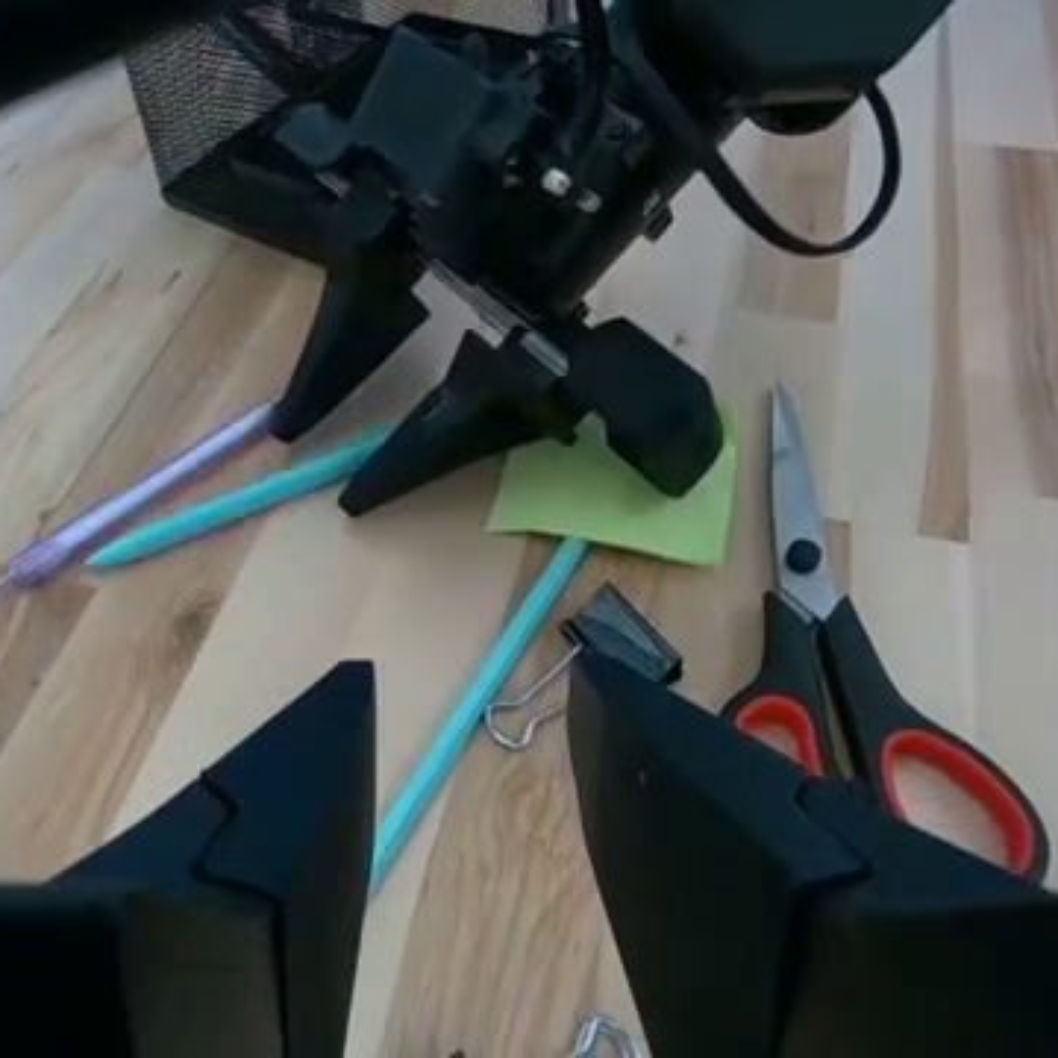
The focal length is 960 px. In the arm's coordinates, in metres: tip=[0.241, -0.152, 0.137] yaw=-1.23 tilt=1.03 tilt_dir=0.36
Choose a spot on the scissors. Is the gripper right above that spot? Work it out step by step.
Scissors: at (818, 648)
Going straight down, the gripper lands at: (458, 1013)
Offset right in the image ≈ 0.109 m
Offset up in the image ≈ 0.094 m
Image right, in the arm's axes = (cos(yaw), sin(yaw)) = (cos(-1.23), sin(-1.23)) = (0.334, -0.942)
Image up, in the arm's axes = (-sin(yaw), cos(yaw)) = (0.942, 0.334)
Move = offset right * image right + offset up * image up = 0.109 * (0.334, -0.942) + 0.094 * (0.942, 0.334) = (0.125, -0.071) m
Target = tip + move = (0.241, -0.152) + (0.125, -0.071) = (0.366, -0.223) m
Distance to move = sqrt(0.125^2 + (-0.071)^2) = 0.144 m
Lined up (within 0.02 m)? 0.144 >= 0.02, so no
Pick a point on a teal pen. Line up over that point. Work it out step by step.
Teal pen: at (330, 468)
Going straight down, the gripper lands at: (458, 1013)
Offset right in the image ≈ -0.038 m
Offset up in the image ≈ 0.175 m
Image right, in the arm's axes = (cos(yaw), sin(yaw)) = (cos(-1.23), sin(-1.23)) = (0.334, -0.942)
Image up, in the arm's axes = (-sin(yaw), cos(yaw)) = (0.942, 0.334)
Move = offset right * image right + offset up * image up = -0.038 * (0.334, -0.942) + 0.175 * (0.942, 0.334) = (0.152, 0.094) m
Target = tip + move = (0.241, -0.152) + (0.152, 0.094) = (0.393, -0.058) m
Distance to move = sqrt(0.152^2 + 0.094^2) = 0.179 m
Already lined up (within 0.02 m)? 0.179 >= 0.02, so no
